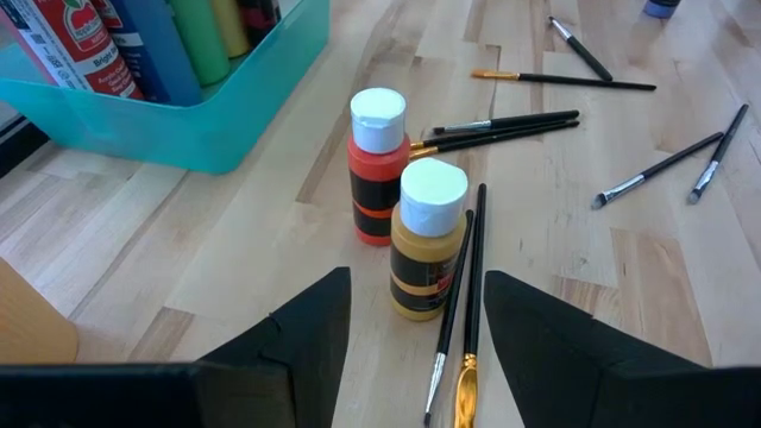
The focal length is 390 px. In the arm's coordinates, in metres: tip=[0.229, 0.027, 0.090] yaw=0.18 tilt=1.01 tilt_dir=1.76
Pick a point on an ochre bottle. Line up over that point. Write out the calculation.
Ochre bottle: at (429, 218)
Spot straight below the gripper: (408, 390)
Gap right in the image ≈ 0.008 m
Gap up in the image ≈ 0.045 m
Image right, in the arm's axes = (cos(yaw), sin(yaw)) = (cos(0.18), sin(0.18)) = (0.984, 0.179)
Image up, in the arm's axes = (-sin(yaw), cos(yaw)) = (-0.179, 0.984)
Move = gap right × image right + gap up × image up = 0.008 × (0.984, 0.179) + 0.045 × (-0.179, 0.984) = (0.000, 0.046) m
Goal = tip + move = (0.229, 0.027) + (0.000, 0.046) = (0.229, 0.073) m
Length of the move = √(0.000² + 0.046²) = 0.046 m
Lined up before the move (within 0.02 m)? 0.046 ≥ 0.02, so no
